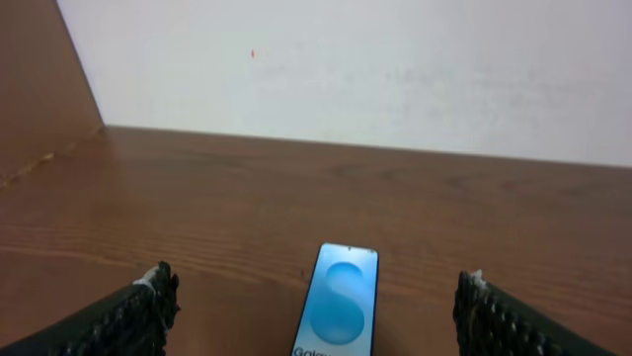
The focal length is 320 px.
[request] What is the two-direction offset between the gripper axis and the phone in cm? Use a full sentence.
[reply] To face the phone head-on, the hand should translate 1.9 cm right and 20.1 cm down.
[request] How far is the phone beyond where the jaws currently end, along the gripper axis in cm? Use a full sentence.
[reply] Moving straight along its axis, the tool tip reaches the level of the phone after 15.3 cm.
